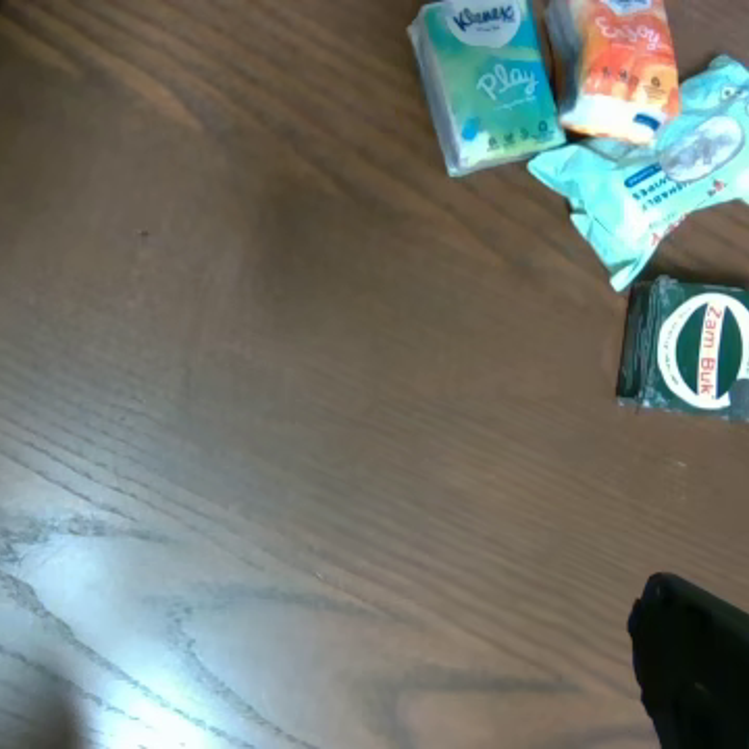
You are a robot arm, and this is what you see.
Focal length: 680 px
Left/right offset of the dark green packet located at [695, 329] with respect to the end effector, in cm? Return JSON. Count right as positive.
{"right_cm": 19.0}

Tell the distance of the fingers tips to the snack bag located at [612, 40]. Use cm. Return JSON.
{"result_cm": 29.6}

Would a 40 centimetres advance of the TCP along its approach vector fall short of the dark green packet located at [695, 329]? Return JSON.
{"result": false}

